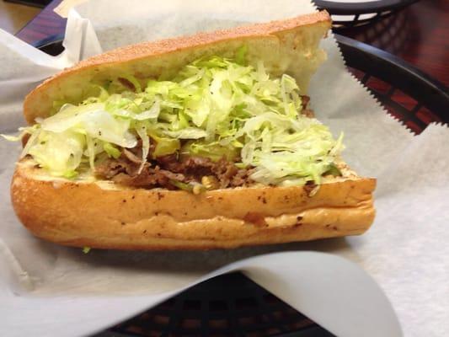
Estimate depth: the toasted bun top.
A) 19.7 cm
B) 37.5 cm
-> B
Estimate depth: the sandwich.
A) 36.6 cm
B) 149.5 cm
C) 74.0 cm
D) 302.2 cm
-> A
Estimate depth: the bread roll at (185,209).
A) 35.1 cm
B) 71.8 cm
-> A
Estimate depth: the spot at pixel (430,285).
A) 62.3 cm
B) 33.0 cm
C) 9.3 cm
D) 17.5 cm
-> B
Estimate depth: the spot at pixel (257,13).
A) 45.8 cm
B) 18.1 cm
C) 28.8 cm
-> A
